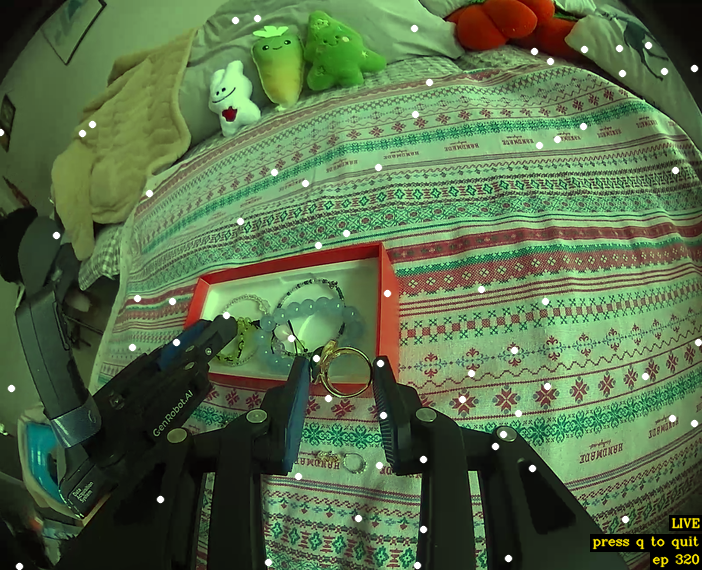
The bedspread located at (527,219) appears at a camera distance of 18.9 centimetres.
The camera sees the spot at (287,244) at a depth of 27.5 centimetres.
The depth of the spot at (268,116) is 49.3 centimetres.
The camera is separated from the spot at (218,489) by 4.6 centimetres.
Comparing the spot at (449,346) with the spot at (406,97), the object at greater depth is the spot at (406,97).
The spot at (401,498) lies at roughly 14.0 centimetres from the camera.
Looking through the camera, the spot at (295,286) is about 21.2 centimetres away.
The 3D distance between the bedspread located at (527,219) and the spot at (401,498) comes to 24.1 centimetres.
